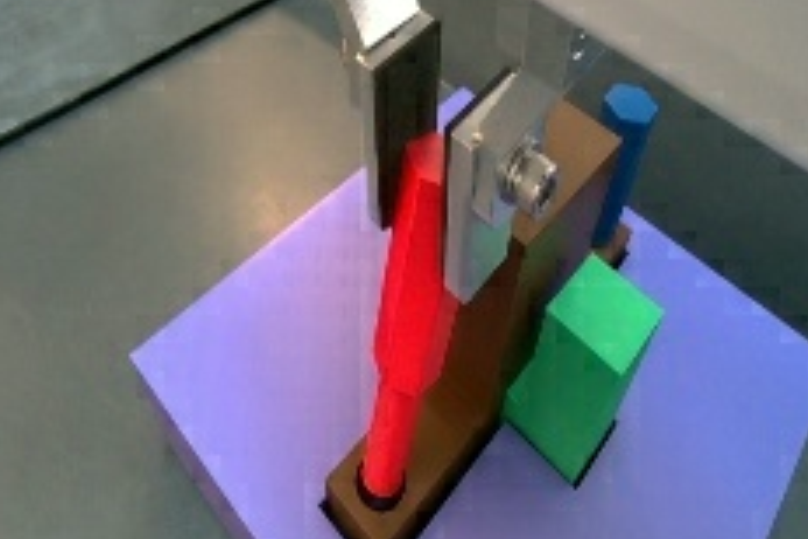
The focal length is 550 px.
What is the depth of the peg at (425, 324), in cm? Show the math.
True span ≈ 2.2 cm
Opposite edges: (380, 318), (453, 328)
Span in the image = √((453 − 380)² + (328 − 318)²) = 74 px
Depth = focal length × true span / span in the image = 550 × 2.2 / 74 = 16.4 cm
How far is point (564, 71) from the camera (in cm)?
10.5
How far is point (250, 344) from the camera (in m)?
0.24
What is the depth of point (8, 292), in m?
0.32
